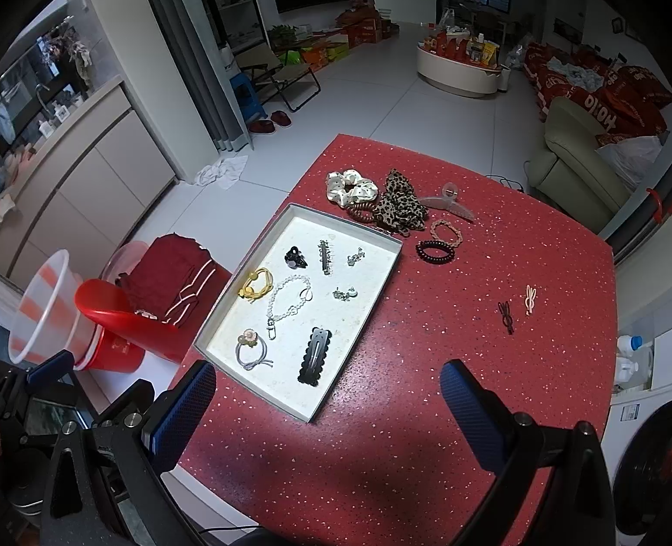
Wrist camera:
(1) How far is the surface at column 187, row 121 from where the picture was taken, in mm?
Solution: Estimated at 1176 mm.
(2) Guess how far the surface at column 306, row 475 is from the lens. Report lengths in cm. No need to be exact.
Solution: That's 28 cm.
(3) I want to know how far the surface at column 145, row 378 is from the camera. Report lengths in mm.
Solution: Its depth is about 893 mm.
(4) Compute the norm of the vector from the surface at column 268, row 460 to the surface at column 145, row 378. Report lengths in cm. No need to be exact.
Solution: Somewhere around 99 cm.
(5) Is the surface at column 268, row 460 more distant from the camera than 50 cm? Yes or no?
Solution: no
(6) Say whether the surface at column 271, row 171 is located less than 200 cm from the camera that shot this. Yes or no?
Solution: yes
